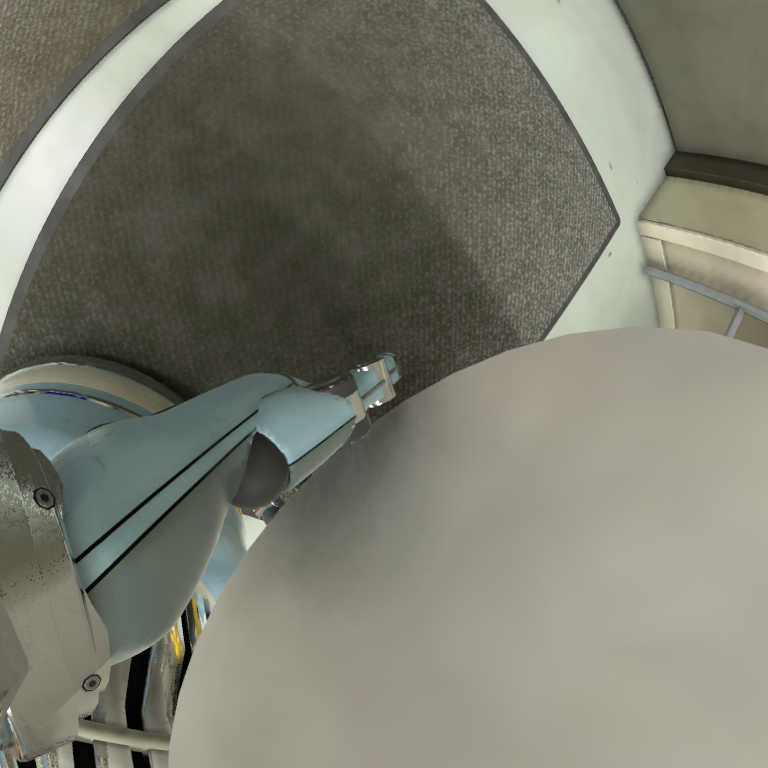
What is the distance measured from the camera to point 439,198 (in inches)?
20.32

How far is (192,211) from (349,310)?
0.849ft

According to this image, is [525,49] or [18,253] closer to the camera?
[18,253]

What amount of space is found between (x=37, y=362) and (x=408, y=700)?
519mm

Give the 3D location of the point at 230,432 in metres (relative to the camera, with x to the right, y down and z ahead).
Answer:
(-0.039, 0.012, 0.091)

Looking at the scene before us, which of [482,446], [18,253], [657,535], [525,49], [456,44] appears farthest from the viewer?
[525,49]

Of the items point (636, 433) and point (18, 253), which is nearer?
point (636, 433)

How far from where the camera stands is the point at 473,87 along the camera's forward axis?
1.476 feet

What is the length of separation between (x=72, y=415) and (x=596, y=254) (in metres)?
0.936

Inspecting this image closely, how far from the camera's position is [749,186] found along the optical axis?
0.507 meters

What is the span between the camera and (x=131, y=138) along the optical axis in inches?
12.29

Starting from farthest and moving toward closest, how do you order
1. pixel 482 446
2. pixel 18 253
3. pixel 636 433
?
pixel 18 253 → pixel 482 446 → pixel 636 433

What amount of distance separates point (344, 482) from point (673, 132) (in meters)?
1.190

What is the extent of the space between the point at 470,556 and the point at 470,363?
606 mm

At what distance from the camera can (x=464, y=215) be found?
1.789 ft

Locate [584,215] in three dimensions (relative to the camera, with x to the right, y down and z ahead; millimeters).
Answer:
(412, -346, 649)

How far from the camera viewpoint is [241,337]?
0.486m

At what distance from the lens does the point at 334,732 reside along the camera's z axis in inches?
2.77

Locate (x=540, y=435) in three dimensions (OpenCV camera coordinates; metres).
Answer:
(0.049, 0.016, 0.110)

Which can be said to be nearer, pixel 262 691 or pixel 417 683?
pixel 417 683

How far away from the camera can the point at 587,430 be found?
98 millimetres

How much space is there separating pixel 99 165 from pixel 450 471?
499mm

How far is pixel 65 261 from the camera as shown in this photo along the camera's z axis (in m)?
0.336
